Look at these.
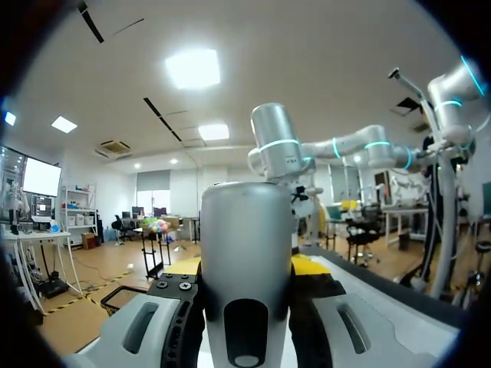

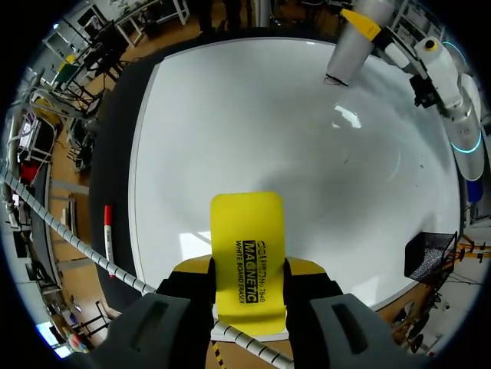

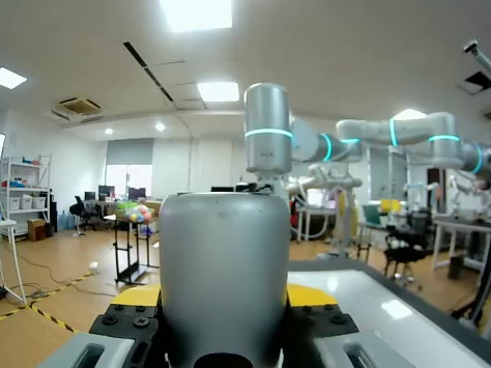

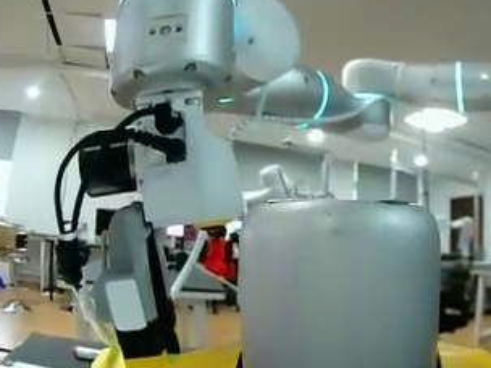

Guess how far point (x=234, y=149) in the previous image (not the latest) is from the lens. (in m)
~5.0 meters

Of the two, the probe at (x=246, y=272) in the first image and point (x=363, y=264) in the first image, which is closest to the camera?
the probe at (x=246, y=272) in the first image

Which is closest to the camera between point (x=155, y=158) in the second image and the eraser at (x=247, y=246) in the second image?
the eraser at (x=247, y=246) in the second image

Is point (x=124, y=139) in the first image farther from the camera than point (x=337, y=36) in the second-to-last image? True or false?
true

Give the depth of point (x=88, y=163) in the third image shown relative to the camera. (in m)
~4.7 meters

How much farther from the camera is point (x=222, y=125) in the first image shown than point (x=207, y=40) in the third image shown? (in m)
1.0 meters

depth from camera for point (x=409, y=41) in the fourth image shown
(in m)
~2.5 meters

